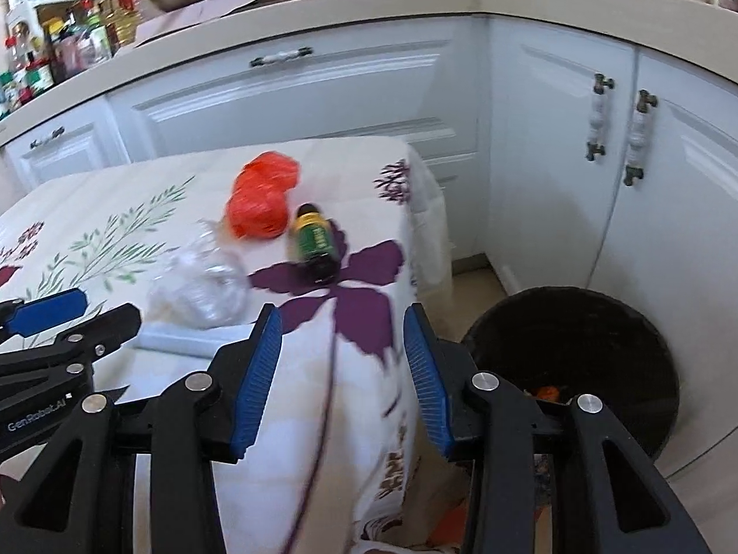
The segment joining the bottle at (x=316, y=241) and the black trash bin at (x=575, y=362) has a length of 0.42 metres.
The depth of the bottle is 0.22 metres.
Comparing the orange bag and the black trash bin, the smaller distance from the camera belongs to the orange bag.
